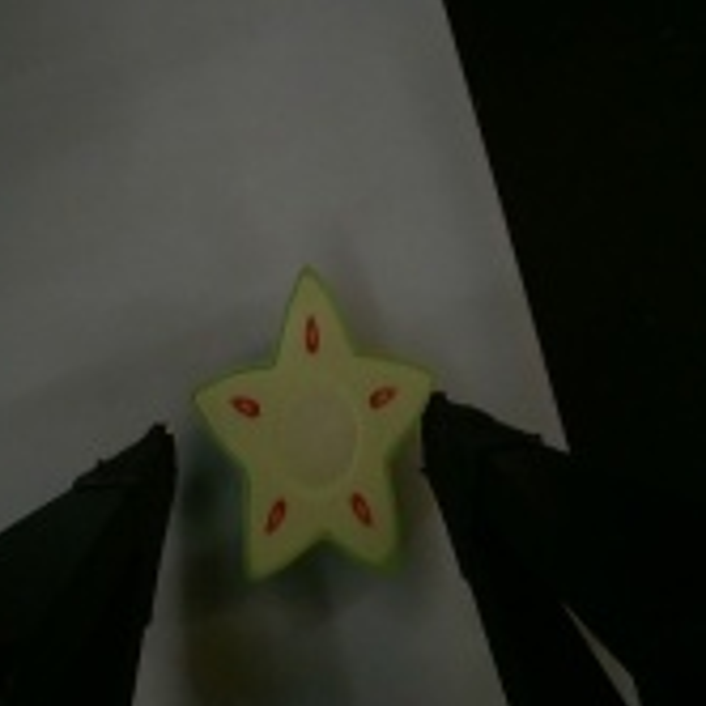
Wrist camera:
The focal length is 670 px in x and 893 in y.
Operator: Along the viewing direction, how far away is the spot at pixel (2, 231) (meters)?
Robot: 0.146 meters
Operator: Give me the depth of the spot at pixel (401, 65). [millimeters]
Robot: 162 millimeters
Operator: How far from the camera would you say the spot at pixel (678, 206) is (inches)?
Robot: 6.5 inches
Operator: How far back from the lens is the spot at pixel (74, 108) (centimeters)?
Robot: 15.1 centimeters
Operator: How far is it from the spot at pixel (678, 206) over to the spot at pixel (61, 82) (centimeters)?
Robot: 14.9 centimeters
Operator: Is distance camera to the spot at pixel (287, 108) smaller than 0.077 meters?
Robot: nope
